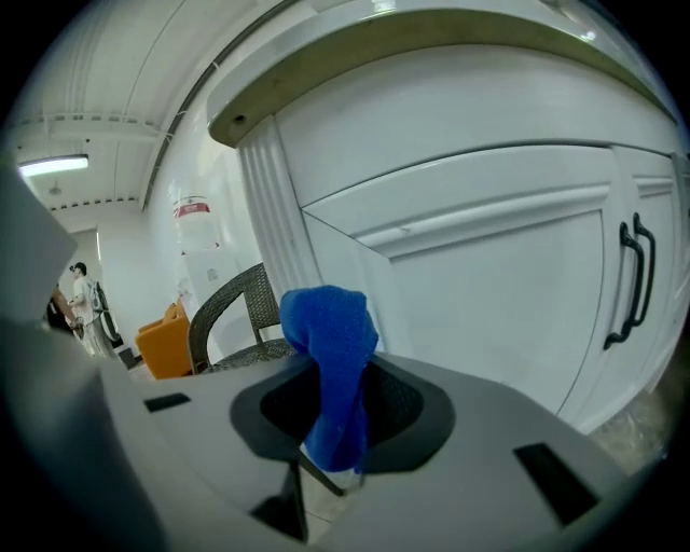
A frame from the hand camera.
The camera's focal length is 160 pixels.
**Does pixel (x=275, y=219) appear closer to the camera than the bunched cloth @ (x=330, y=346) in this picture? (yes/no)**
No

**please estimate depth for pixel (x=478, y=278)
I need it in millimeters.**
Around 88 millimeters

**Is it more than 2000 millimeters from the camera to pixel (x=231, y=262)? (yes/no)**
No

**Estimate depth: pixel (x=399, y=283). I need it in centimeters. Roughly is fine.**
Around 10 centimeters

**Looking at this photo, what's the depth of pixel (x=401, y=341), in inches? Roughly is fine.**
Around 4 inches

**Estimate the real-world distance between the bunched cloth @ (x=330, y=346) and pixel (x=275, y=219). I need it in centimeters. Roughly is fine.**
Around 10 centimeters

